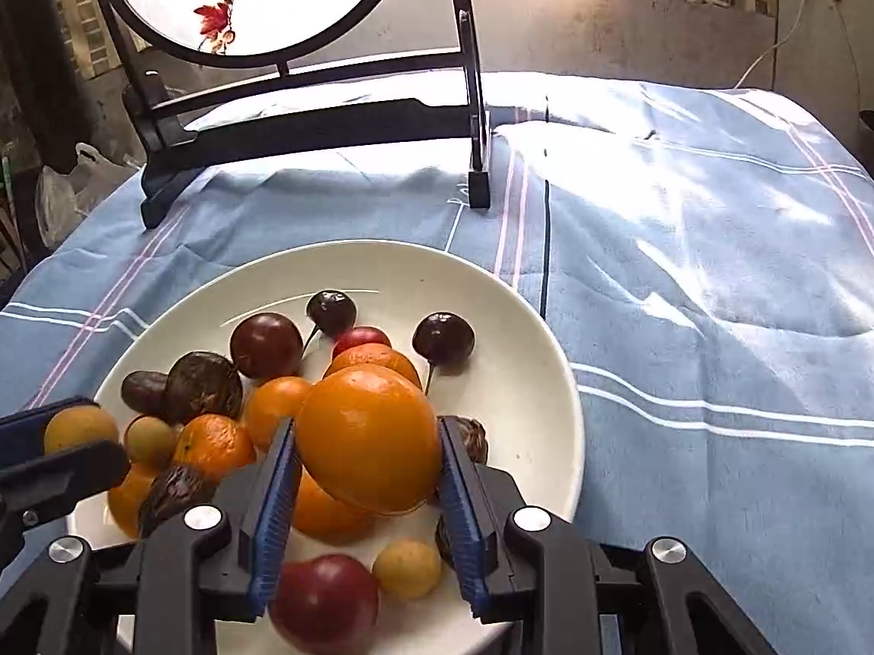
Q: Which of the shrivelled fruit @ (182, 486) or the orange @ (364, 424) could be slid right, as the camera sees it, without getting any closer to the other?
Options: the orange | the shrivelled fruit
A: the orange
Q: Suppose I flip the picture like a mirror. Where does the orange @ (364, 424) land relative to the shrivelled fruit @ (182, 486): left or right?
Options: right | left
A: left
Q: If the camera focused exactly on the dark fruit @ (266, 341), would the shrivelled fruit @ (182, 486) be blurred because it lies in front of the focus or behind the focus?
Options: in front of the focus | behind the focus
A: in front of the focus
